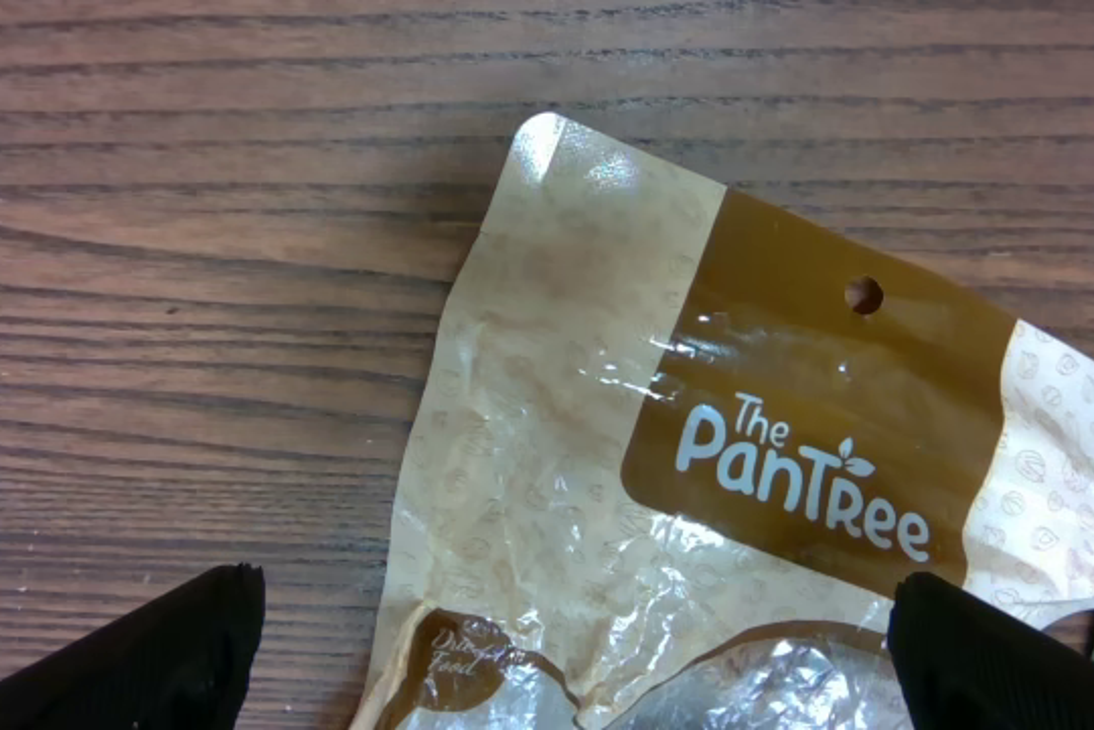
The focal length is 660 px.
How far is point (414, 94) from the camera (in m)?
0.13
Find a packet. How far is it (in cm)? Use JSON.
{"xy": [710, 449], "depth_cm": 12.5}
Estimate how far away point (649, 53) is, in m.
0.13
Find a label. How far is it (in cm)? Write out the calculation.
Location: (821, 418)
Endpoints: (669, 340), (989, 464)
Size in the image = sqrt((989 - 669)^2 + (464 - 340)^2) = 343 px
Actual size ≈ 6.9 cm
Depth = focal length * actual size / size in the image = 660 * 6.9 / 343 = 13.3 cm
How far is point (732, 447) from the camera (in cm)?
12.6
